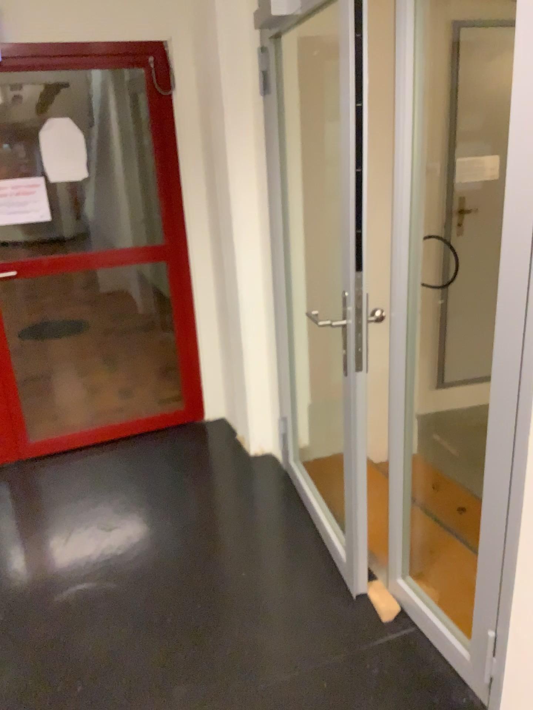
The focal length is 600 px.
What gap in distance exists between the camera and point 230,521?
2.68m

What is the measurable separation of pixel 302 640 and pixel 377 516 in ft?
1.77

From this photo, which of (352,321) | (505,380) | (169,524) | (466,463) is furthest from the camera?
(466,463)

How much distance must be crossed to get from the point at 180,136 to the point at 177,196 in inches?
12.4

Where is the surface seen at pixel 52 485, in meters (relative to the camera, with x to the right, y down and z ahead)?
(-1.09, 0.71, 3.06)

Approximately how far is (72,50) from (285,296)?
5.08ft

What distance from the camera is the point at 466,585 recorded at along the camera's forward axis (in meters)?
2.21

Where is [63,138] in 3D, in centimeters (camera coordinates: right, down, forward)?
(-100, -104, 298)

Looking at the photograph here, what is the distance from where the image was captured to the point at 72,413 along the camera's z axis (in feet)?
12.5

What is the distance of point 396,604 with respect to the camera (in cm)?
211

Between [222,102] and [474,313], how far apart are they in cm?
210

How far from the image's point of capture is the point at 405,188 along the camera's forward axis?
66.1 inches

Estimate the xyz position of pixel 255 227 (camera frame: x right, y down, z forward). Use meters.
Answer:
(-0.05, -0.55, 2.73)

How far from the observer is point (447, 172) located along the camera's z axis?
3.45 meters

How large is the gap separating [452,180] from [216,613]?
8.69ft

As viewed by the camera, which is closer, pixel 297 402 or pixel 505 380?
pixel 505 380

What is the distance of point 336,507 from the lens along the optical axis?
264 centimetres

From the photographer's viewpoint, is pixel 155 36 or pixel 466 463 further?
pixel 466 463

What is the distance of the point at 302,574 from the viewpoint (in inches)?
91.6

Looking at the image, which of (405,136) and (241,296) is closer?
(405,136)

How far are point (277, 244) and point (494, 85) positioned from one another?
65.7 inches

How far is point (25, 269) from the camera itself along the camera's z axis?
310cm

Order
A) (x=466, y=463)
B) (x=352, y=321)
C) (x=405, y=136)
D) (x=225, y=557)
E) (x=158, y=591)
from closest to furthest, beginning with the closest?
1. (x=405, y=136)
2. (x=352, y=321)
3. (x=158, y=591)
4. (x=225, y=557)
5. (x=466, y=463)
